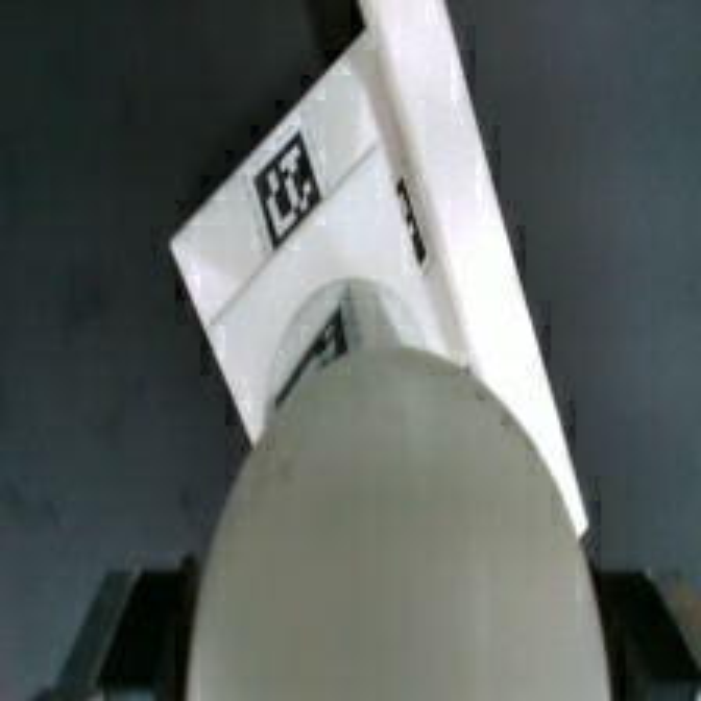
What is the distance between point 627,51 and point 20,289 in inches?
9.62

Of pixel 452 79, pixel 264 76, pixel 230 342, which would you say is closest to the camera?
pixel 230 342

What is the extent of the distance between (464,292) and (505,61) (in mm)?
60

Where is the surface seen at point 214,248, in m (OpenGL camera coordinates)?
(-0.051, 0.020, -0.180)

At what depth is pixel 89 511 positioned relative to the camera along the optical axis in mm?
206

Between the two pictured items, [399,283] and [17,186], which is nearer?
[399,283]

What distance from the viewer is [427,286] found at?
191 millimetres

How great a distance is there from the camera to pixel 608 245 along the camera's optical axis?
0.213 meters

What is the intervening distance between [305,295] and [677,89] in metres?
0.171

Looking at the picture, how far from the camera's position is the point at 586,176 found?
20.7cm

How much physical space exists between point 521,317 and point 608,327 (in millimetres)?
64

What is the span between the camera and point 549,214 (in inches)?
8.18

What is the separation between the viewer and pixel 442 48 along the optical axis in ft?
0.532

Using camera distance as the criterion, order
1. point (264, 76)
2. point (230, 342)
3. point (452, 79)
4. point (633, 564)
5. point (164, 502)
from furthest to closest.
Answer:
point (633, 564) → point (164, 502) → point (264, 76) → point (452, 79) → point (230, 342)

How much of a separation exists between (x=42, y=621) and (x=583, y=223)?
0.249 meters

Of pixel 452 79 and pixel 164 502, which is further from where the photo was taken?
pixel 164 502

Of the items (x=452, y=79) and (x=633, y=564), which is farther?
(x=633, y=564)

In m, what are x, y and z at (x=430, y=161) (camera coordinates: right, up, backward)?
(0.025, 0.035, -0.168)

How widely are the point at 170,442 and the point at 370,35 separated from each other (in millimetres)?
121

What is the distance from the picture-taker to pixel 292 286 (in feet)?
0.450

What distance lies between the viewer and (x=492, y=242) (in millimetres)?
175

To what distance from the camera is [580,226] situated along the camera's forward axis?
210 millimetres

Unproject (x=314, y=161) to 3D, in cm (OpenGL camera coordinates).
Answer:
(-1.5, 3.7, -17.6)
